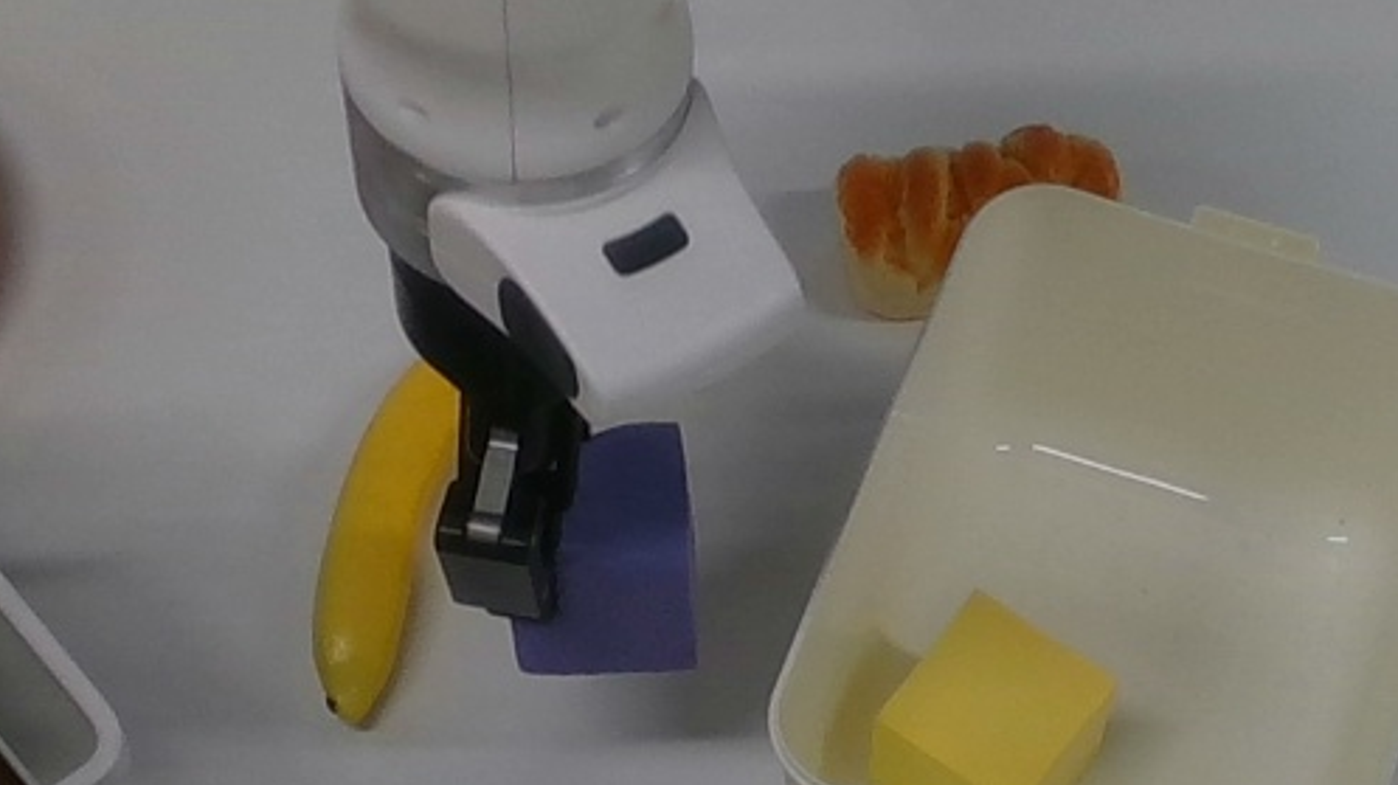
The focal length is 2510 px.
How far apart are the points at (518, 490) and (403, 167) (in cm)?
15.5
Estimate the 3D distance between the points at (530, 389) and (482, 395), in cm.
1.5
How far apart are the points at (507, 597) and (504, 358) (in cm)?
9.7
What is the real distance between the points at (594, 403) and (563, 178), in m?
0.05
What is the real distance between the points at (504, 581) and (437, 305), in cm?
9.3
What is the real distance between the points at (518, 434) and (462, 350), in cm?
3.6
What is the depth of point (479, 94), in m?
0.58
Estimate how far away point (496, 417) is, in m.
0.70
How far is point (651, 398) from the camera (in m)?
0.62
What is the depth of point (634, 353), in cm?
61.1
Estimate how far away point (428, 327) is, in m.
0.68
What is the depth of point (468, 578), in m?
0.73
